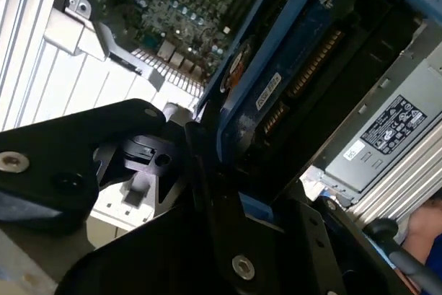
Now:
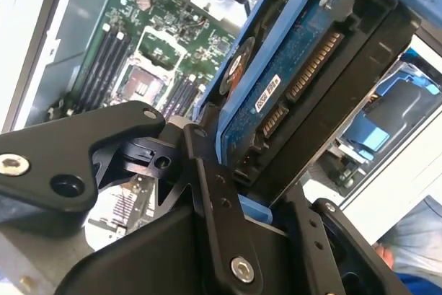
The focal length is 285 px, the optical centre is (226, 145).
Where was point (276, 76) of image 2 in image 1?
moved
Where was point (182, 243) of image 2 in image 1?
on the gripper
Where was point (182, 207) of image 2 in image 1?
on the gripper
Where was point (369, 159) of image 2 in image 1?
out of view
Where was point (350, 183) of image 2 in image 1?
out of view
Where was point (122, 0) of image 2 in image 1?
out of view
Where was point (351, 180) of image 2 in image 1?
out of view
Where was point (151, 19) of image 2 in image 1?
out of view
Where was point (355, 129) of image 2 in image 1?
out of view
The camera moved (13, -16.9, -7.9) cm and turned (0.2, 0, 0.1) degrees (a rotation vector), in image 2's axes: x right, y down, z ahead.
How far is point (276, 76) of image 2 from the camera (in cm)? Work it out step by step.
Match in image 1: it moved, so can't triangulate
Estimated depth ~ 10.7 cm
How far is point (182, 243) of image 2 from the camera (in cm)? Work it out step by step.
Match in image 1: it moves with the camera, so can't triangulate
Estimated depth ~ 7.1 cm
